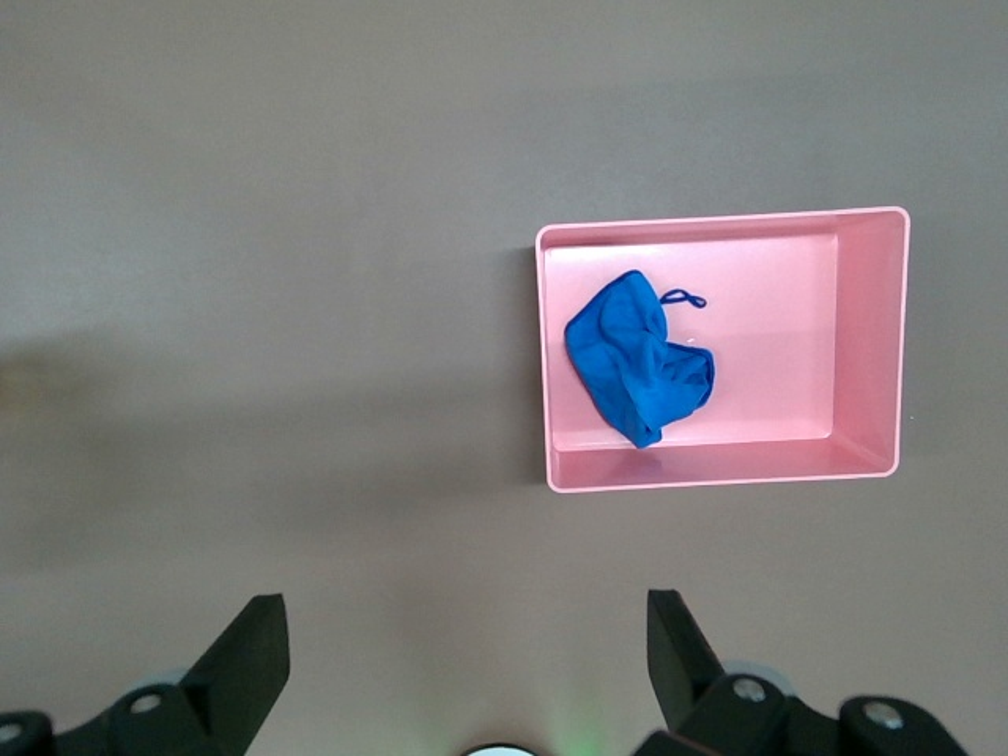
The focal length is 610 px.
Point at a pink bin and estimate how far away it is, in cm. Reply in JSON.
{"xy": [799, 326], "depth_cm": 63.0}
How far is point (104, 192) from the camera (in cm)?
62.2
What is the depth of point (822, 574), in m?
0.674
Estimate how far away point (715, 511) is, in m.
0.665
